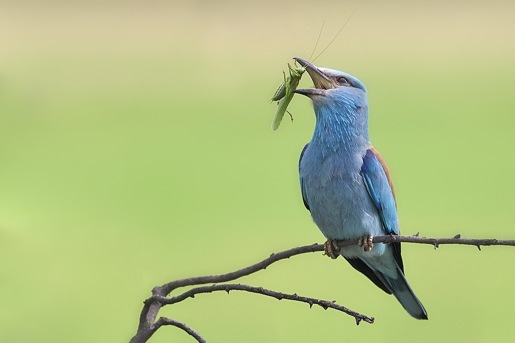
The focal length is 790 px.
[request] Camera-to-european roller at (352, 185) range in cm? Leave out the unit.
[reply] 82.2
[request] Distance between the european roller at (352, 185) and the green grasshopper at (294, 83) please
Give it in cm. Leave out the unit.
[reply] 12.6
[request] Quick one: depth of the green grasshopper at (294, 83) in cm? Leave out the unit.
[reply] 84.9
[request] please estimate depth for the thin twig at (263, 292)
Give it in cm. Leave out the unit.
[reply] 72.7
